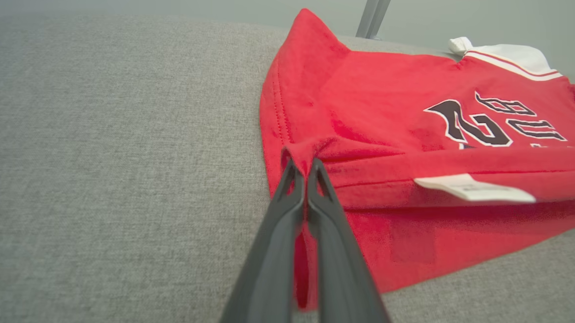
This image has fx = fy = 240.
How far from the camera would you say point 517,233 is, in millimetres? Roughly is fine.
The camera is 137 mm from point 517,233.
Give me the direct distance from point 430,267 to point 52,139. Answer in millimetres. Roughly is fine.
Close to 219 mm.
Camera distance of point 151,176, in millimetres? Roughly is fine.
Roughly 130 mm from the viewpoint.
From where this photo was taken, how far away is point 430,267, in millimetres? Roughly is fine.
Looks like 120 mm.
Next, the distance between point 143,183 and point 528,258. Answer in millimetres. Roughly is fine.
It comes to 217 mm.
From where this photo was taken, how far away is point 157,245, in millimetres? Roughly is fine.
110 mm, roughly.
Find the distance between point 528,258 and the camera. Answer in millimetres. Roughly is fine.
The depth is 127 mm.
